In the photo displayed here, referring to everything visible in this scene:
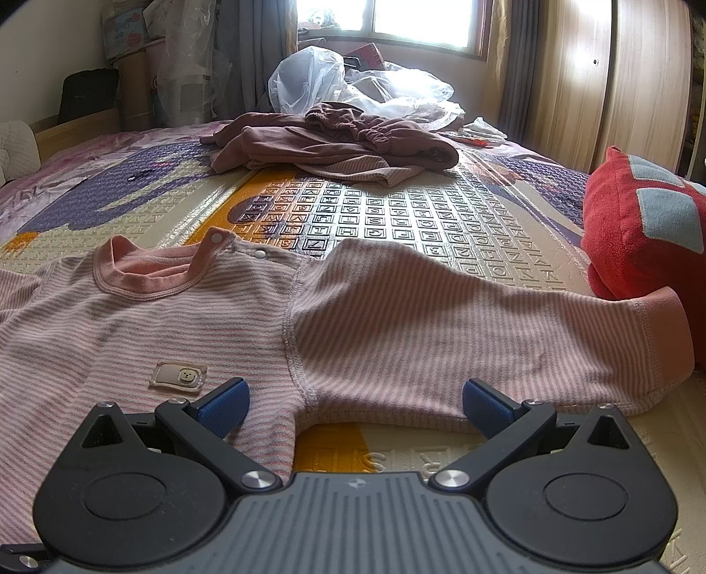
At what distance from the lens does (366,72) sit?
1147 mm

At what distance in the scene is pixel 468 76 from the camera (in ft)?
4.994

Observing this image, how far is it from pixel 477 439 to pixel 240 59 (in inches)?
70.06

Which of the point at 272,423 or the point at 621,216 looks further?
the point at 621,216

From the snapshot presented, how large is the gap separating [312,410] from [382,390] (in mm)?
35

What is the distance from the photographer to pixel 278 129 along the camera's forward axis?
45.7cm

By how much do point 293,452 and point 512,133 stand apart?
80.19 inches

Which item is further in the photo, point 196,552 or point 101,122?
point 101,122

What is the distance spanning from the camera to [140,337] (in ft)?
0.566

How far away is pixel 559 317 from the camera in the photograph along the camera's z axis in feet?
0.647

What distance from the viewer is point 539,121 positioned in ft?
4.653

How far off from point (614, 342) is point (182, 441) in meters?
0.222

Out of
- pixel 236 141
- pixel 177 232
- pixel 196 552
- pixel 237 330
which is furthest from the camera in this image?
pixel 236 141

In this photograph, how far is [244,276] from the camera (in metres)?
0.211

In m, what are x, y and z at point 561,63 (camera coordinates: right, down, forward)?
(1.032, -1.216, 1.082)

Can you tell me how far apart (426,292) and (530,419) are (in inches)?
5.26

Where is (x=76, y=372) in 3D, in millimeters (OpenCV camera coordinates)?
(-173, 41, 145)

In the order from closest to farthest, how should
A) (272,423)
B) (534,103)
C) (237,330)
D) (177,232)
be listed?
1. (272,423)
2. (237,330)
3. (177,232)
4. (534,103)

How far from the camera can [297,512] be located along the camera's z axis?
4.7cm

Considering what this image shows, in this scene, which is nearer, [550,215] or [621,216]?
[621,216]

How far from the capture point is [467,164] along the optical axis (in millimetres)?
539

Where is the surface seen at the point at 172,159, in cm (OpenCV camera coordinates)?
(-35.2, -27.7, 51.4)

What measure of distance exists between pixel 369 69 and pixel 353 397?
1.501m
